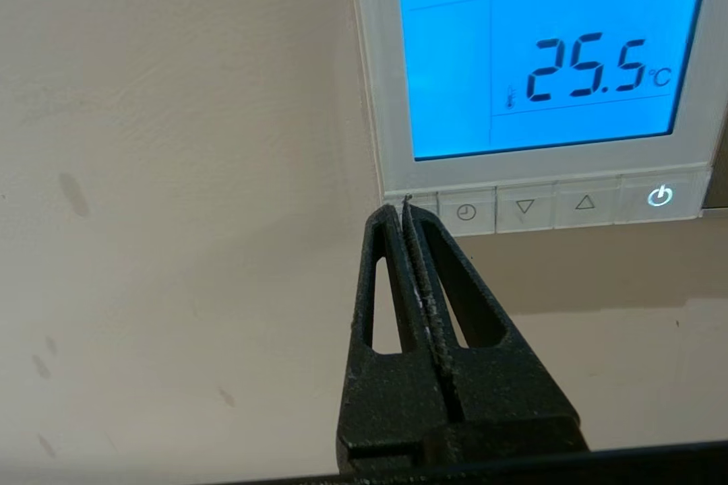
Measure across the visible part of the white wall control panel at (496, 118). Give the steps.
True size ≈ 8.1 cm
Endpoints: (373, 118), (725, 118)
Apparent size = 725 - 373 = 352 px
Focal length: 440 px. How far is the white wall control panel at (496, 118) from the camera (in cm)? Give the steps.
Distance = focal length × true size / apparent size = 440 × 8.1 / 352 = 10.1 cm
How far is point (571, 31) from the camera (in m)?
0.094
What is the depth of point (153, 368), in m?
0.190
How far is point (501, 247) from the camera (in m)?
0.138
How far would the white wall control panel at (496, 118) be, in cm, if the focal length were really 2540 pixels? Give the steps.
Distance = focal length × true size / apparent size = 2540 × 8.1 / 352 = 58.4 cm
